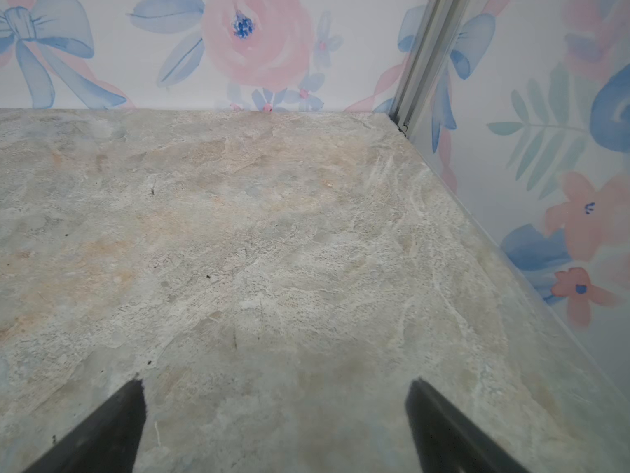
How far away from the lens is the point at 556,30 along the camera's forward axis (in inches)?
11.11

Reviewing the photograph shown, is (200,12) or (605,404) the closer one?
(605,404)

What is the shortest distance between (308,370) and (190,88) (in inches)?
14.30

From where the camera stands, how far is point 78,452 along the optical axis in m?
0.06

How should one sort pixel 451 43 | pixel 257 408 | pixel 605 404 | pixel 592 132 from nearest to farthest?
1. pixel 257 408
2. pixel 605 404
3. pixel 592 132
4. pixel 451 43

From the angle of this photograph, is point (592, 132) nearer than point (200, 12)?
Yes

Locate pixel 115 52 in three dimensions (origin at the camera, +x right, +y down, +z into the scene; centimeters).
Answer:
(-24.3, -21.0, 30.9)

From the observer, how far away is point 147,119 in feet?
1.10

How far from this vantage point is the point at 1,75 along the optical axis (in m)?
0.28

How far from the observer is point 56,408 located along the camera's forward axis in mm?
133

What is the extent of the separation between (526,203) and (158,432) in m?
0.37

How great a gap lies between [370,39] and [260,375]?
409mm

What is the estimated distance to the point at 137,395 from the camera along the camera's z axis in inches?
3.21

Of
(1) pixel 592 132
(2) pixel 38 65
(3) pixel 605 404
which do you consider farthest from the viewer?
(2) pixel 38 65

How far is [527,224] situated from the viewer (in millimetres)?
314

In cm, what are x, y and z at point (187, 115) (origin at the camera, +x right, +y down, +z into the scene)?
(-17.3, -15.3, 35.6)

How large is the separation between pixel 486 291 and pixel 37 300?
331 millimetres

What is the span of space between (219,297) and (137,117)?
0.29m

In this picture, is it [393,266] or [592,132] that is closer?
[393,266]

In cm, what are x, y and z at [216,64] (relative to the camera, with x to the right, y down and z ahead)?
(-13.1, -21.1, 35.0)

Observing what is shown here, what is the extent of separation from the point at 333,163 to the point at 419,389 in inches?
10.52

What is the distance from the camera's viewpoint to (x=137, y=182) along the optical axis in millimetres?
254

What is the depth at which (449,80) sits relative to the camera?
399 millimetres
